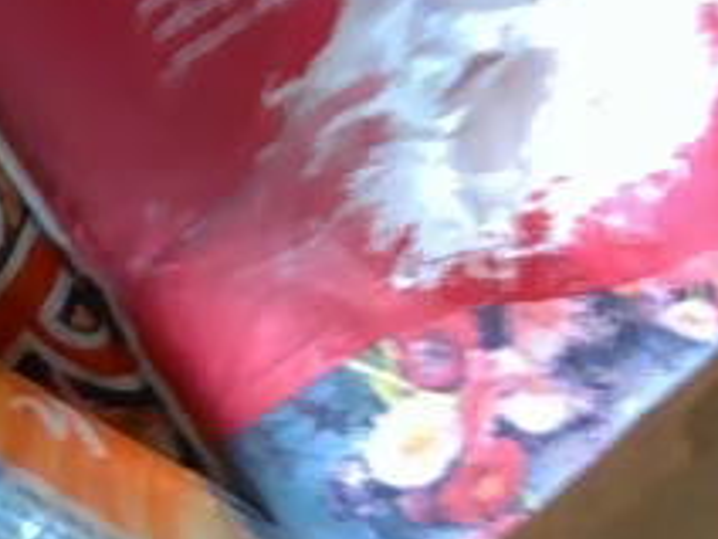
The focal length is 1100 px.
1. Which is nearer to the camera, would you say: point [228, 171] or point [584, 76]?
point [228, 171]
2. Can you tell how far point [492, 110] is from the camera? Answer in cm.
17.1
3. In this picture, how far from the camera is point [682, 300]? Answer in cm.
19.2
4. What's the camera's distance to point [584, 32]? Answer in cm.
17.9
5. distance camera point [543, 201]
Answer in cm.
17.7
6. need distance point [228, 171] to point [682, 300]
Answer in cm.
8.4
7. Using depth, how far is point [584, 76] from point [584, 32]? Answer in cm.
0.7
8. Tell me if point [614, 377] is nearer to the camera than 7.5 centimeters.
nope
